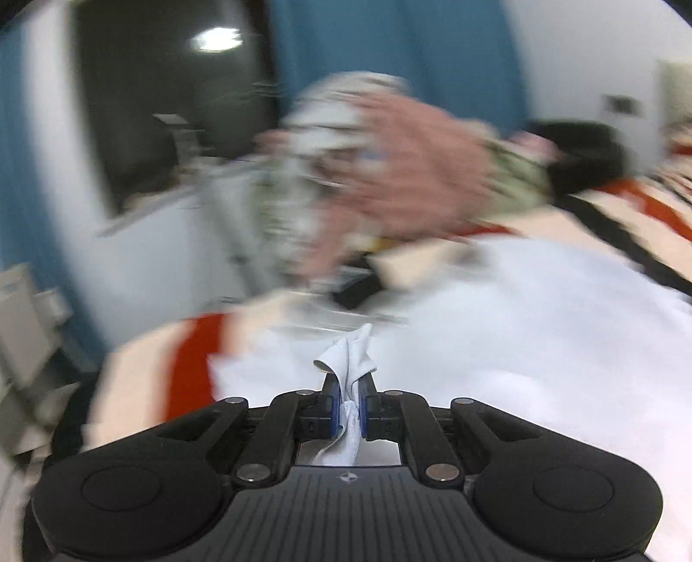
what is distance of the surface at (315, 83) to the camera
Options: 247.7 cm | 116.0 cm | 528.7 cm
116.0 cm
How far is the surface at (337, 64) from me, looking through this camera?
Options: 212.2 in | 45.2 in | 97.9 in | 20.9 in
45.2 in
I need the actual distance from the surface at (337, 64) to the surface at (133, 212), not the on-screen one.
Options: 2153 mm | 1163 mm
1163 mm
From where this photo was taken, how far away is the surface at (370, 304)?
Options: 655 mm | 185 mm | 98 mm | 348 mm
348 mm
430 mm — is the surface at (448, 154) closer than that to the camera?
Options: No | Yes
No
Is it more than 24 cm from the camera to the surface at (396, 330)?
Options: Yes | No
Yes
